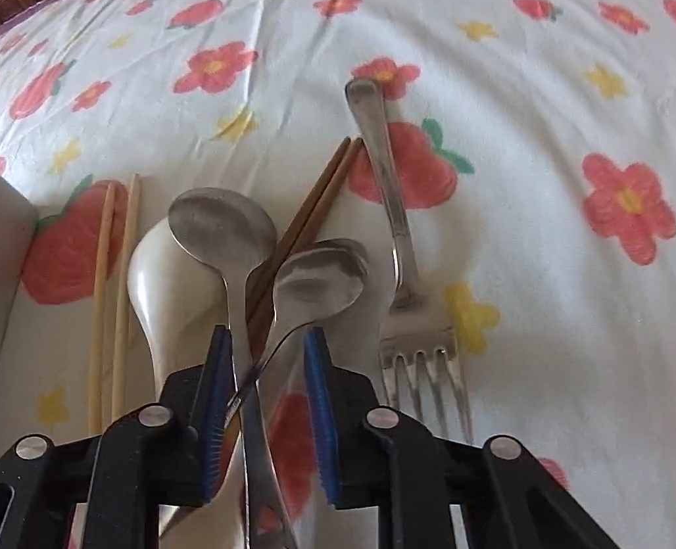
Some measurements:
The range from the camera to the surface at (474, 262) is 0.14 meters.
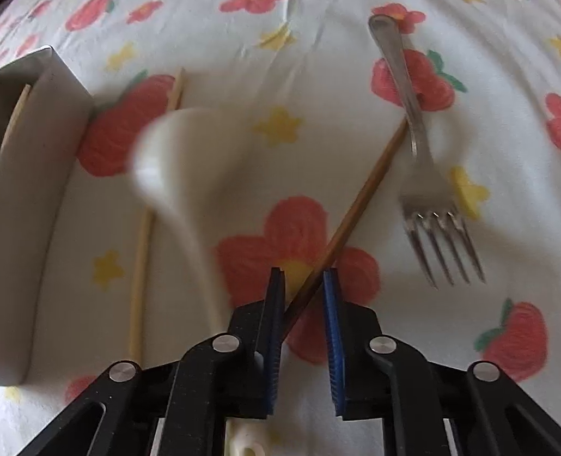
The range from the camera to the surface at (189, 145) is 0.14 meters.
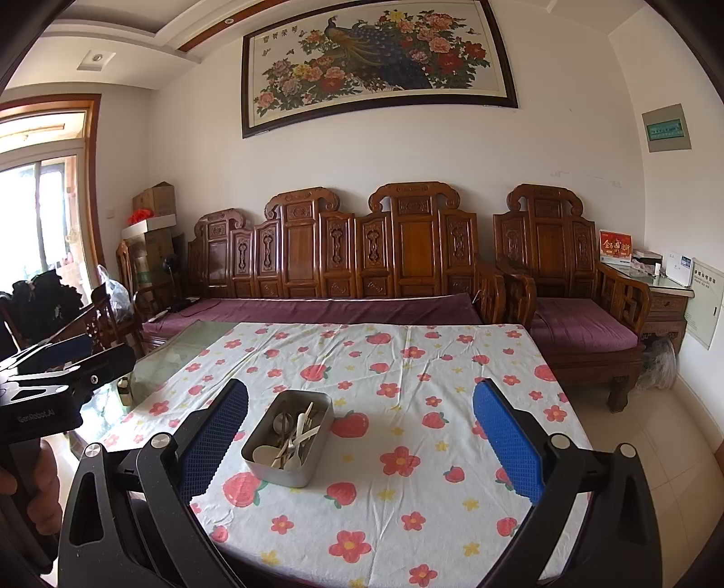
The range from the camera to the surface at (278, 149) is 1.58 meters.
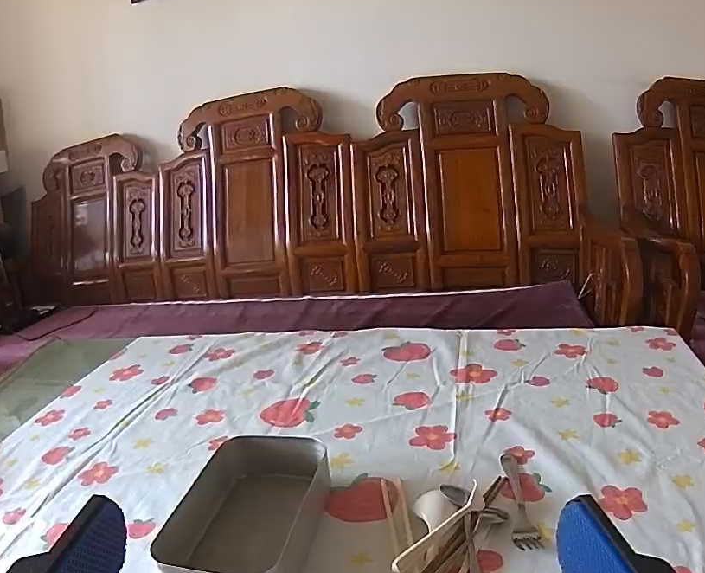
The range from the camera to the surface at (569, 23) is 1.40 meters.
